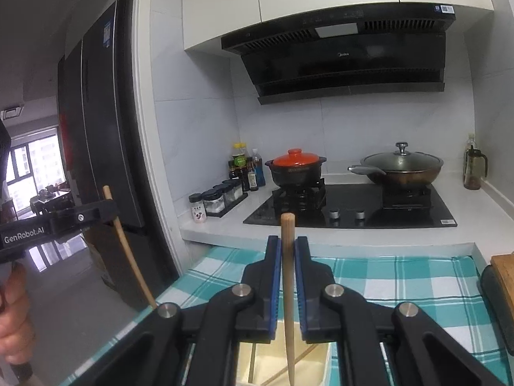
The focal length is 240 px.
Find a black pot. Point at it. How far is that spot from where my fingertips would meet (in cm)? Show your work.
Where the fingertips would meet: pixel (287, 244), depth ≈ 12.9 cm
Black pot: pixel (306, 175), depth ≈ 90.6 cm
Forward = object depth - fingertip depth = 90.6 - 12.9 = 77.7 cm
Right of the fingertips ≈ 7.6 cm
Down from the fingertips ≈ -4.9 cm
Straight-line distance = √(forward² + right² + down²) = √(77.7² + 7.6² + (-4.9)²) = 78.2 cm
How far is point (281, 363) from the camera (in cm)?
34.2
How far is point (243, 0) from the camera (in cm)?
71.9
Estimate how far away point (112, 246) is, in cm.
109.1
